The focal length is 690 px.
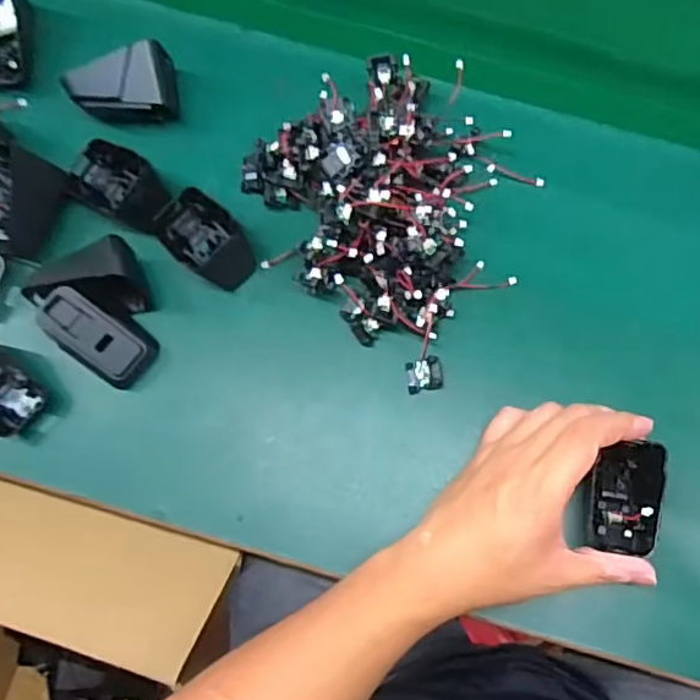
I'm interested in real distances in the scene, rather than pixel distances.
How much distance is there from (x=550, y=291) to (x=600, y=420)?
0.410 feet

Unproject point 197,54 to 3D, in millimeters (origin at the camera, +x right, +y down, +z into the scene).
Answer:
(-103, -204, 536)

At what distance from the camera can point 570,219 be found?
0.472m

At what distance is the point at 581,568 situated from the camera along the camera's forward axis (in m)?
0.371

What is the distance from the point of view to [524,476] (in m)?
0.369

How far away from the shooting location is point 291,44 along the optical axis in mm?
536

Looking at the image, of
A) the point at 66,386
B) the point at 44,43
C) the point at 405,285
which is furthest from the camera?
the point at 44,43

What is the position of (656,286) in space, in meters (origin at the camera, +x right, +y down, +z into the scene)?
(0.209, -0.043, 0.453)

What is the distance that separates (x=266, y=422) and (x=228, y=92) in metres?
0.240

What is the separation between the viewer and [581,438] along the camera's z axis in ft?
1.183

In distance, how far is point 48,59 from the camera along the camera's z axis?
1.796 ft

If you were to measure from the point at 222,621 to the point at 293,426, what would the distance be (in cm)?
22.5

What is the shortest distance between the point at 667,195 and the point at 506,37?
176 mm

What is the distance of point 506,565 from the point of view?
36.7 centimetres

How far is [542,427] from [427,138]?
20.7cm

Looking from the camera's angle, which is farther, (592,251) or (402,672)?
(402,672)

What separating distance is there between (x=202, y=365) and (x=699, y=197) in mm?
360

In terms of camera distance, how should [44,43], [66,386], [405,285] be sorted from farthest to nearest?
[44,43], [66,386], [405,285]

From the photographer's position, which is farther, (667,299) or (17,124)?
(17,124)

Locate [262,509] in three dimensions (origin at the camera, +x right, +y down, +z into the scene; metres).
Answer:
(-0.058, 0.108, 0.464)

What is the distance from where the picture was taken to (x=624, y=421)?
368 mm

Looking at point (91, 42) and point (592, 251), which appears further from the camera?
point (91, 42)

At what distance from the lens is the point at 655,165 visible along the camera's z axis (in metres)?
0.470
